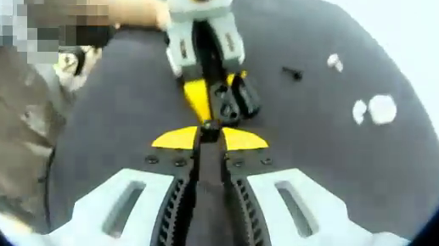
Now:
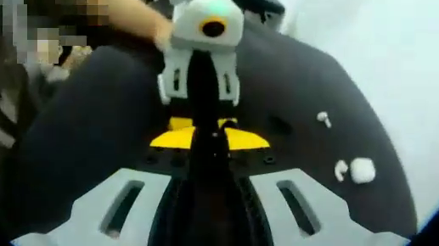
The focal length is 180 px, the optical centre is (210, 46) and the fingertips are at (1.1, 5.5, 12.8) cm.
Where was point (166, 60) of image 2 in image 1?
[171, 36]
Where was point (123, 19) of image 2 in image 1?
[123, 13]
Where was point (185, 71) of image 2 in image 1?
[189, 40]
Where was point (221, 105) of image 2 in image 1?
[228, 64]
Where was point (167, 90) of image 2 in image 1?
[177, 61]
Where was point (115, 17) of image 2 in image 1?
[114, 13]
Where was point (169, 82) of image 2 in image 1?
[177, 54]
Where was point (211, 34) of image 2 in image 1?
[202, 0]
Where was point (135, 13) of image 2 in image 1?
[131, 3]
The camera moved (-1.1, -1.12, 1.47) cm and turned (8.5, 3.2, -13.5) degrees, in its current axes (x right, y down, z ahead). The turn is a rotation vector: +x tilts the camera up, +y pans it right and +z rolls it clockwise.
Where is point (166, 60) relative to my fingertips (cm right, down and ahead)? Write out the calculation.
In image 1: (171, 36)
Lens distortion: small
Corrected for the turn = (171, 36) rotated by (-8.5, -3.2, 13.5) degrees = (161, 52)
Shift in y = 52 - 60 = -8 px, too small to triangulate
Depth by eye ≈ 19.5 cm
Right of the camera ≈ -4.9 cm
Down from the camera ≈ 1.6 cm
Offset = (right, down, depth) - fingertips = (-4.9, 1.6, 19.5) - (1.1, 5.5, 12.8) = (-6.0, -3.9, 6.7) cm
If I closed now, would that point be between the fingertips? no
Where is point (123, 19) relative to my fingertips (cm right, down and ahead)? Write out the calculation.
In image 1: (123, 13)
Lens distortion: too large to triangulate
Depth by eye ≈ 26.4 cm
Right of the camera ≈ -14.1 cm
Down from the camera ≈ -4.2 cm
Offset = (right, down, depth) - fingertips = (-14.1, -4.2, 26.4) - (1.1, 5.5, 12.8) = (-15.2, -9.7, 13.6) cm
If I closed now, would that point be between the fingertips? no
